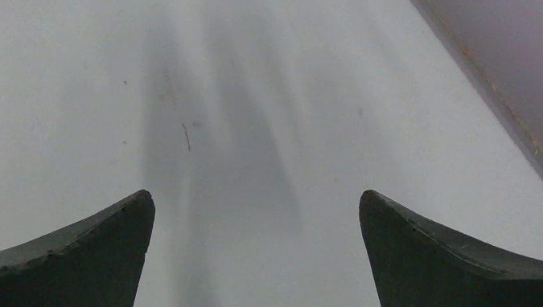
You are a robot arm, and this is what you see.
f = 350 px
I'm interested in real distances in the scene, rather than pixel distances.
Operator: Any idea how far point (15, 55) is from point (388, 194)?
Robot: 34.4 centimeters.
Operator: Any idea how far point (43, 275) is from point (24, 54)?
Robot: 31.6 centimeters.
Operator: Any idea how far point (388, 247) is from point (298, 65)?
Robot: 22.5 centimeters.
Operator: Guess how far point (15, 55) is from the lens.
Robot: 30.6 centimeters.
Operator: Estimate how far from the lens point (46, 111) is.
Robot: 27.6 centimeters.
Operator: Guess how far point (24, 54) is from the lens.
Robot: 30.7 centimeters.
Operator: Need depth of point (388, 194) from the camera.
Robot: 25.0 centimeters.
